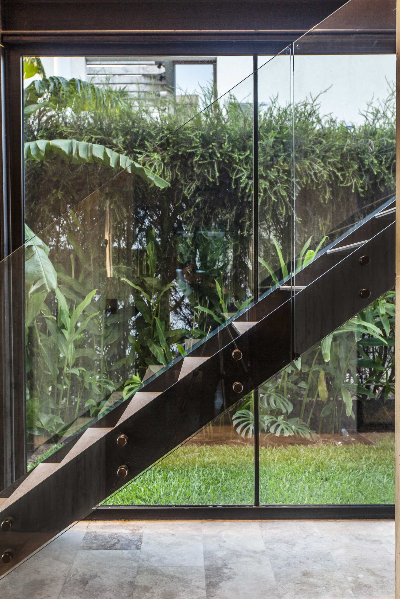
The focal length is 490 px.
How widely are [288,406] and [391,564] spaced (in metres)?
0.94

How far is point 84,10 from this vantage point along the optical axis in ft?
8.96

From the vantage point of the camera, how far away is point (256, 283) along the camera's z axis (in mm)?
1939

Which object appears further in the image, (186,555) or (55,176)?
(55,176)

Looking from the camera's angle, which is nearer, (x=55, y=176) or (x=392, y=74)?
(x=392, y=74)

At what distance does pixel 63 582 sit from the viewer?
2207 mm

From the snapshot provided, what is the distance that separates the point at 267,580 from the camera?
2201 mm

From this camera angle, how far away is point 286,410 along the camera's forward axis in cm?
294

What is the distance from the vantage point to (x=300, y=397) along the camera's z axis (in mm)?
2947

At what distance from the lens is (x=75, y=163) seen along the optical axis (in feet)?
9.41

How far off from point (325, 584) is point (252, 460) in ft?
2.72

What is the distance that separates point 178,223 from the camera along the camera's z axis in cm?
192

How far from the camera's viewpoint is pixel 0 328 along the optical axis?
1.98 meters

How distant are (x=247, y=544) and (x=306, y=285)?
1439 millimetres

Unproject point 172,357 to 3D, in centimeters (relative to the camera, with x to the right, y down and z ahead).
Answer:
(-11, 24, 201)

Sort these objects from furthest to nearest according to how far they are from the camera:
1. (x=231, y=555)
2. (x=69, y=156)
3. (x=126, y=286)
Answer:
(x=69, y=156) → (x=231, y=555) → (x=126, y=286)

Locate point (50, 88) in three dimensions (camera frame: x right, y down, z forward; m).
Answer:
(-0.85, -1.20, 2.80)

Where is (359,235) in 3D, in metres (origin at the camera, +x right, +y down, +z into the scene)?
(0.65, -0.26, 2.03)

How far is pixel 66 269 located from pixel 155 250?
349mm

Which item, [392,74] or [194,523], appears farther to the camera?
[194,523]

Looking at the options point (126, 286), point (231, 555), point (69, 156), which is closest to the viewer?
point (126, 286)

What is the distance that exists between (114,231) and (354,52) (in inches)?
45.5

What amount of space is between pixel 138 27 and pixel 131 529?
278cm
